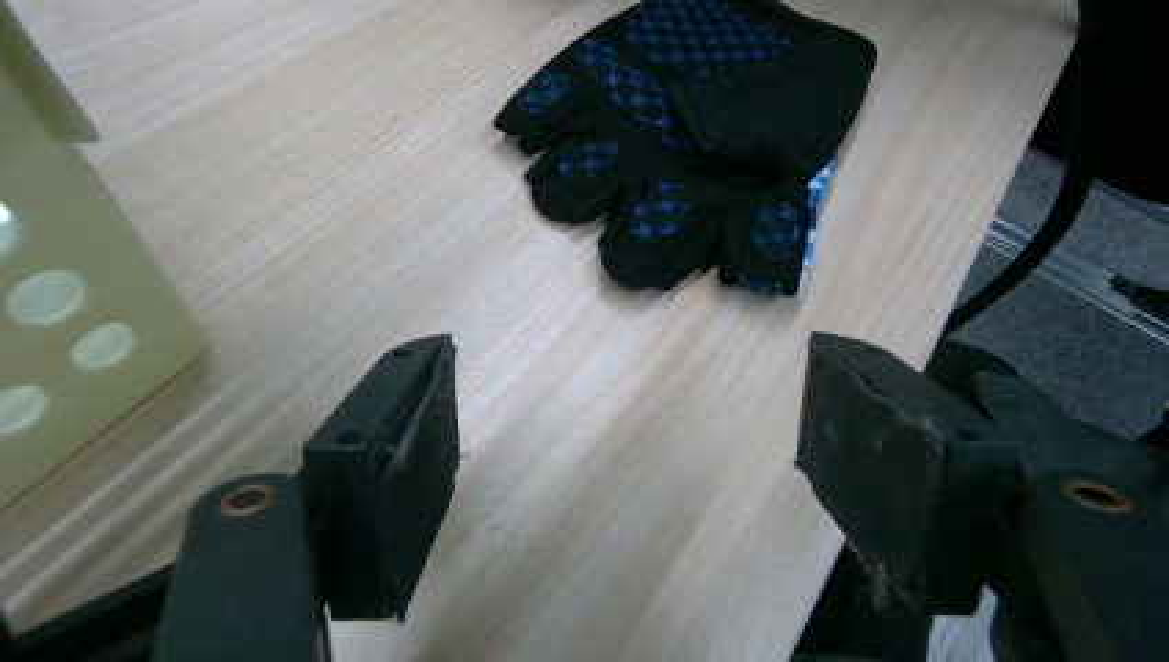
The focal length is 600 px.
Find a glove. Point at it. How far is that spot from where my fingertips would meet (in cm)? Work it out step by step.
Where the fingertips would meet: at (635, 371), depth ≈ 11.4 cm
Glove: at (687, 111), depth ≈ 15.7 cm
Ahead = object depth − fingertip depth = 15.7 − 11.4 = 4.3 cm
Right of the fingertips ≈ 1.8 cm
Down from the fingertips ≈ -6.5 cm
Distance = √(ahead² + right² + down²) = √(4.3² + 1.8² + (-6.5)²) = 8.0 cm
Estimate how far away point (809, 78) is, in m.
0.18
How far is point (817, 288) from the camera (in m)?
0.16
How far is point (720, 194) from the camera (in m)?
0.15
